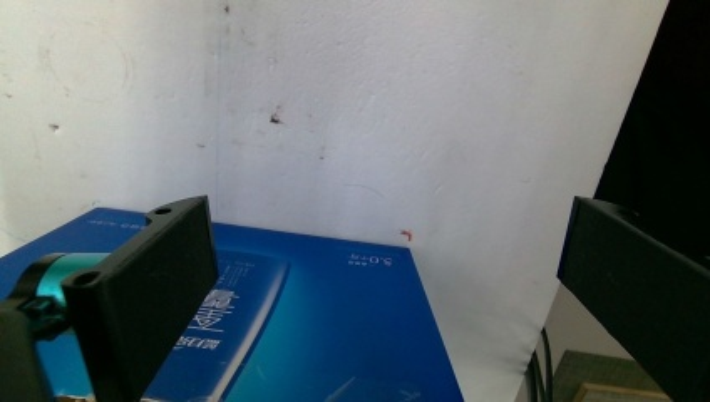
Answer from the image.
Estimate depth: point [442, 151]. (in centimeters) 27.7 cm
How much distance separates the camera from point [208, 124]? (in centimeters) 25.9 cm
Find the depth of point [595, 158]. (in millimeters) 286 mm
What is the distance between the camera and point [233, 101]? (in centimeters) 25.5 cm
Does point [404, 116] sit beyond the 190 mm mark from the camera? yes
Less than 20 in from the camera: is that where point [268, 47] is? yes
